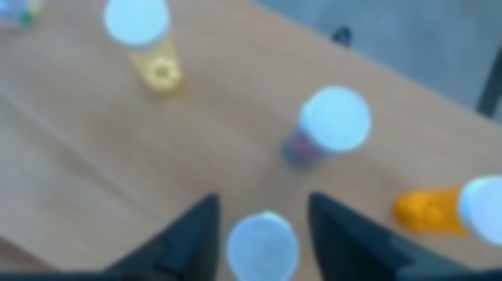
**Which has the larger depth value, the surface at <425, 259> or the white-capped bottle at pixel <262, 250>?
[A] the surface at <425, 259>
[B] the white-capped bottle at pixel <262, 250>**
B

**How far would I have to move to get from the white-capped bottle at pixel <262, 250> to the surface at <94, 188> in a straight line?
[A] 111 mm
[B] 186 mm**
A

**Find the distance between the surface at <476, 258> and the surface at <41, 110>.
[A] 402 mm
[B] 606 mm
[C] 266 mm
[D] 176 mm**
C

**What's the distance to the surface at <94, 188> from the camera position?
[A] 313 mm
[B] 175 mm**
B

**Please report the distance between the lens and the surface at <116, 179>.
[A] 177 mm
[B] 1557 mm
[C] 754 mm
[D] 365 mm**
A

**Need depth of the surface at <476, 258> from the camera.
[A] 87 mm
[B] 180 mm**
B

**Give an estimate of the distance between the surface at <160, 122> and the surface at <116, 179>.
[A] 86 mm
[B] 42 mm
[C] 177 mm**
B

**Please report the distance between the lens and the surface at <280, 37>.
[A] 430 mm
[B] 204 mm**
B

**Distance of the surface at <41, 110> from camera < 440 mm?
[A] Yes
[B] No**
A

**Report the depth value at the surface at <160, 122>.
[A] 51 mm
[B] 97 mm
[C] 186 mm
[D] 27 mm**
C

